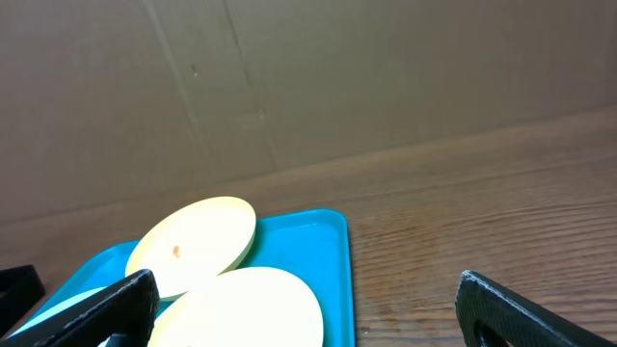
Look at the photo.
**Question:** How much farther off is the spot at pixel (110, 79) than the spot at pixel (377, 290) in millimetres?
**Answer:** 302 millimeters

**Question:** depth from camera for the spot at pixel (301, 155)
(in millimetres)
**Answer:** 642 millimeters

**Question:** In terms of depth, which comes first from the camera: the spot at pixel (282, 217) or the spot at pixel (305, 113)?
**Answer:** the spot at pixel (282, 217)

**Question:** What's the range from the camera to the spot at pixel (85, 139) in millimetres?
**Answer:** 682 millimeters

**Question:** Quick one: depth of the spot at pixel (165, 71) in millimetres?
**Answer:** 599 millimeters

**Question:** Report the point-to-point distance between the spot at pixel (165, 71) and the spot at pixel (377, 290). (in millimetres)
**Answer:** 544 millimeters

